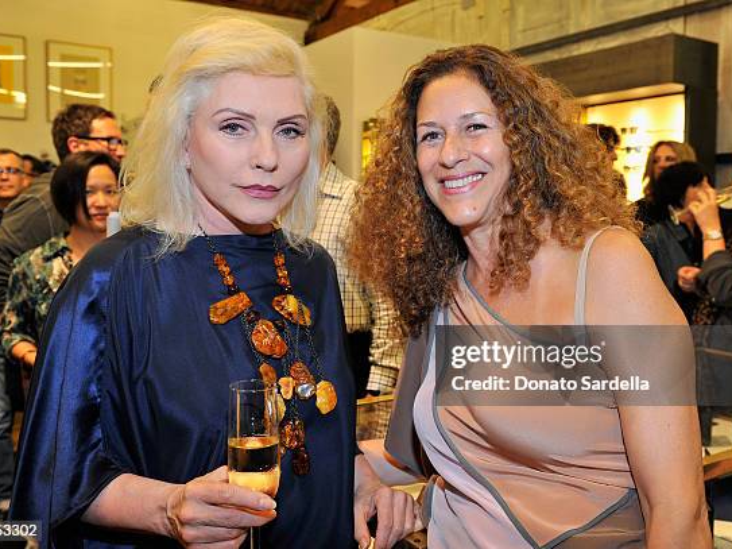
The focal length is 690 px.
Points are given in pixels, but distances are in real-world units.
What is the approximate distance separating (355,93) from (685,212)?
4709mm

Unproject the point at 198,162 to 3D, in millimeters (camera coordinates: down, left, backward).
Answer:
(-200, 299, -1240)

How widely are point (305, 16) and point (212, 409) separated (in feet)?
33.8

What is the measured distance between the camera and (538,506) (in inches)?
50.7

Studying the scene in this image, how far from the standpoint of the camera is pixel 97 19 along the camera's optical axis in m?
8.74

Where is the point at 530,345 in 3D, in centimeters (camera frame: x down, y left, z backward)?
(14, -32, -136)

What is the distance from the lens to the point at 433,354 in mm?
1506

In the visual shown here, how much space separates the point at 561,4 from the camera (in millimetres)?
7515

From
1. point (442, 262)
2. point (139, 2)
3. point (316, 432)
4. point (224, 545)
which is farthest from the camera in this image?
point (139, 2)

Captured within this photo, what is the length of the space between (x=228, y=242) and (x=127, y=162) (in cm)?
27

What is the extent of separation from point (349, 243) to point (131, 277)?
736mm

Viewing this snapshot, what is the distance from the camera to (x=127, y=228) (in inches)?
52.1

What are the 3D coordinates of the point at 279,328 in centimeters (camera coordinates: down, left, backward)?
(10, 17, -135)

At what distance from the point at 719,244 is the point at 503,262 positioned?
7.72 ft

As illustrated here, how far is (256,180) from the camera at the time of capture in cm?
121

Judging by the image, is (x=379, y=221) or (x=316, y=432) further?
(x=379, y=221)

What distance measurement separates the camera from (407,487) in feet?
5.31

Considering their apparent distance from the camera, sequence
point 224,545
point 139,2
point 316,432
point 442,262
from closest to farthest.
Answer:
point 224,545
point 316,432
point 442,262
point 139,2

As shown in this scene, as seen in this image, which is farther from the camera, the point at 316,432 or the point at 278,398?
the point at 316,432

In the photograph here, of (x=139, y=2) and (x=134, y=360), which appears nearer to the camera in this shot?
(x=134, y=360)

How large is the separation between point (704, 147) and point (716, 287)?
357 cm

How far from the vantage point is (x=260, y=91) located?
1217 millimetres

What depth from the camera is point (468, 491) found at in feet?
4.43
